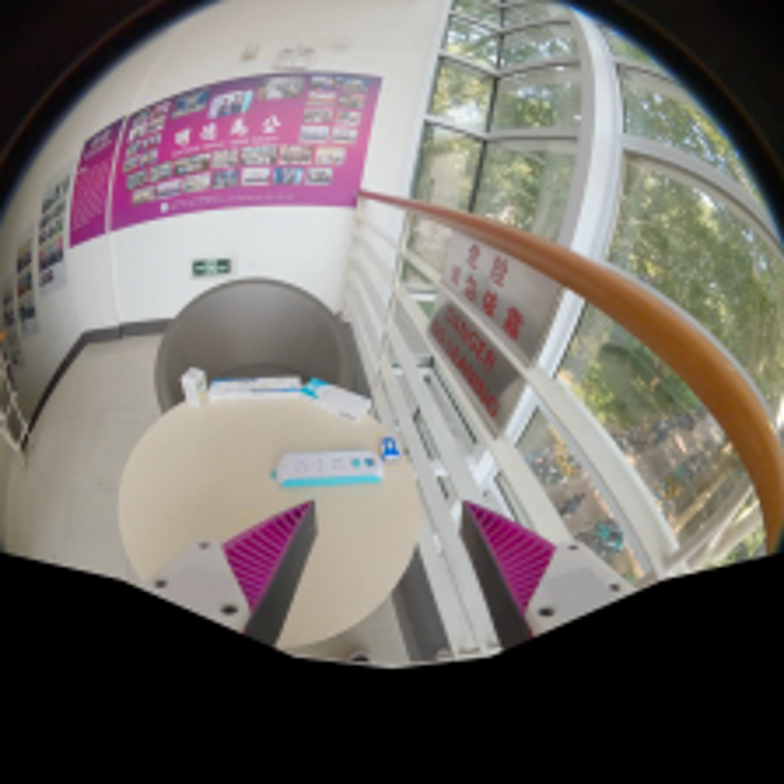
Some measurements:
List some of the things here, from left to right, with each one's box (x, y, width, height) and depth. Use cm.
1. gray chair: [154, 280, 203, 130]; 117.8 cm
2. small white bottle: [182, 368, 24, 38]; 57.6 cm
3. green exit sign: [192, 259, 39, 17]; 194.1 cm
4. white power strip: [276, 452, 109, 34]; 51.2 cm
5. small blue object: [382, 438, 17, 24]; 60.1 cm

